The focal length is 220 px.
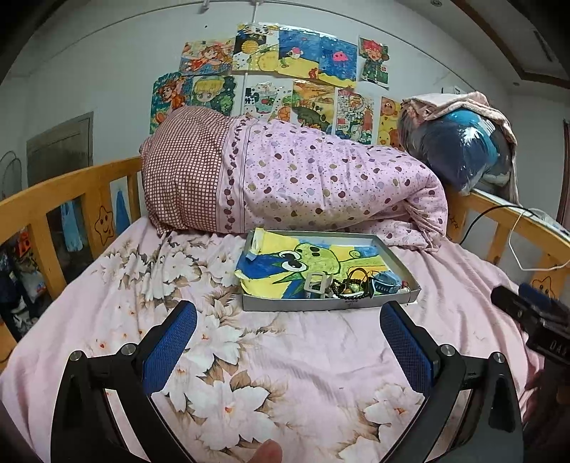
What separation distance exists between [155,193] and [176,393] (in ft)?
1.583

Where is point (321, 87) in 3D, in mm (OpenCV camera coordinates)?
(208, -889, 1036)

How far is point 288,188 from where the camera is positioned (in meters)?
0.523

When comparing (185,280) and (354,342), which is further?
(185,280)

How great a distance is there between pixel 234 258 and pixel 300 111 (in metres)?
0.999

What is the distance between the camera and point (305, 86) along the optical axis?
3.350 ft

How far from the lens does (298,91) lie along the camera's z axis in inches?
40.48

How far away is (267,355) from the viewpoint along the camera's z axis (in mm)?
259

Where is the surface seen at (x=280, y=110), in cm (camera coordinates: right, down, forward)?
(-3.1, -72.4, 106.6)

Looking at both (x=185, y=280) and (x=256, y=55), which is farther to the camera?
(x=256, y=55)

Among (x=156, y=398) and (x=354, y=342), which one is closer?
(x=156, y=398)

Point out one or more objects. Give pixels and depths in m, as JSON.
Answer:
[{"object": "rolled pink dotted quilt", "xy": [321, 185], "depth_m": 0.538}, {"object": "shallow grey tray", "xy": [321, 305], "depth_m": 0.350}, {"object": "pale square clasp", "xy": [315, 283], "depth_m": 0.382}, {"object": "blue watch", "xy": [387, 285], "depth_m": 0.369}]

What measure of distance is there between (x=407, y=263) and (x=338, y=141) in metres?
0.425

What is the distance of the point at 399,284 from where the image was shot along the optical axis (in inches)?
14.94

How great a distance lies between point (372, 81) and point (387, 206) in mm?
1074

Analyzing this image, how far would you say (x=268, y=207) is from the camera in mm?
527

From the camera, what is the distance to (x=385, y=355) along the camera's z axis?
0.266 meters

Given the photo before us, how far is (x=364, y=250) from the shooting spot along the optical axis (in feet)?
1.849
